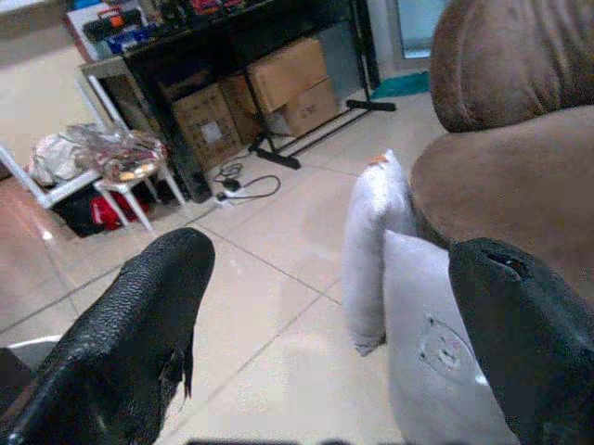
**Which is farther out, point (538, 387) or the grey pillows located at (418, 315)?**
grey pillows located at (418, 315)

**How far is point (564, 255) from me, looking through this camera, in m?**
0.468

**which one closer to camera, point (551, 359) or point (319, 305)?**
point (551, 359)

